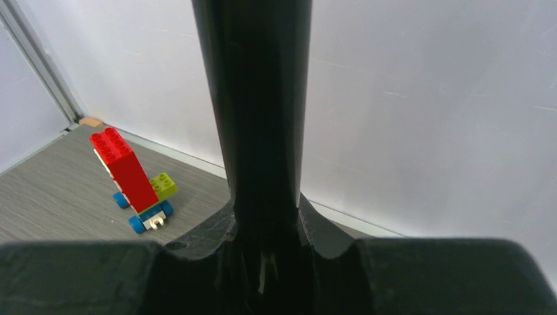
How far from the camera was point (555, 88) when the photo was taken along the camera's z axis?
0.786 feet

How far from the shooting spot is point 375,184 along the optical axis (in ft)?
1.297

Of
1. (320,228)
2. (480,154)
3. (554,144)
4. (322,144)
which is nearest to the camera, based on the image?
(320,228)

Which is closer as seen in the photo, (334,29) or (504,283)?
(504,283)

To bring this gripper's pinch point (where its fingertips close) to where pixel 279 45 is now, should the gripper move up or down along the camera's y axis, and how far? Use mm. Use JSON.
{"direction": "up", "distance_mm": 40}

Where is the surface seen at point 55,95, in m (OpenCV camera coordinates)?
(-0.483, -0.144, 0.617)

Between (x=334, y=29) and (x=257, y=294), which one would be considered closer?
(x=257, y=294)

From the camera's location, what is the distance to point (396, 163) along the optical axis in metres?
0.358

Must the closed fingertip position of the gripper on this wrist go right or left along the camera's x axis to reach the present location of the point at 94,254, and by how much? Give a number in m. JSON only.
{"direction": "left", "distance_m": 0.018}

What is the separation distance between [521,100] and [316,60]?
0.197m

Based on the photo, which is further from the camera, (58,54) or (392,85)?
(58,54)

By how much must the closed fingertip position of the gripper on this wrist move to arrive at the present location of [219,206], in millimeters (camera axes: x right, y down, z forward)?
(-88, 56, 314)

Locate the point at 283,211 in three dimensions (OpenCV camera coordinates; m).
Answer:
(0.002, 0.015, 0.083)

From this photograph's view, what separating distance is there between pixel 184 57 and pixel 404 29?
29.3cm

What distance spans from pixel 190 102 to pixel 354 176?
0.284m

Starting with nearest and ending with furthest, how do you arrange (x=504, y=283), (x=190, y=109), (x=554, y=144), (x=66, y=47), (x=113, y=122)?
(x=504, y=283)
(x=554, y=144)
(x=190, y=109)
(x=66, y=47)
(x=113, y=122)

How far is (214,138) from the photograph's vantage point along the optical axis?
1.626 ft

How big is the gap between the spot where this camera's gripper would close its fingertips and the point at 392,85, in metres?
0.220

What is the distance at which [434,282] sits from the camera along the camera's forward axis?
3.1 cm

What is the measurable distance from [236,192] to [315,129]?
12.44 inches

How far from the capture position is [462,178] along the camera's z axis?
0.329 meters

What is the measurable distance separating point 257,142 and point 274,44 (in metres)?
0.022

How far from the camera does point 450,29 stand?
247 mm

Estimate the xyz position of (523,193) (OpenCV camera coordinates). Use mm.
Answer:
(271, 35, 307)

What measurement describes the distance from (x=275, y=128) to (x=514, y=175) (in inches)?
13.68

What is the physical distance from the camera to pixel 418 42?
0.868ft

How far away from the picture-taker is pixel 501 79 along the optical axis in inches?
9.94
